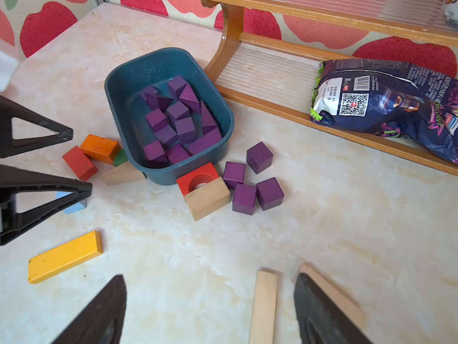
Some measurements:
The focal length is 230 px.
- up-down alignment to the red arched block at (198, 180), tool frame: down: 9.9 cm
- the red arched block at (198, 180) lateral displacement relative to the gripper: left: 1.6 cm
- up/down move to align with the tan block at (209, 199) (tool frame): down: 10.5 cm
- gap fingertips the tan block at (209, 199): 22.4 cm
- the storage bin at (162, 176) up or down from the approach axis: down
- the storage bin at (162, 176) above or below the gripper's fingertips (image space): above
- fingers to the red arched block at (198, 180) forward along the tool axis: 23.6 cm
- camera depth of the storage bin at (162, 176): 31.8 cm
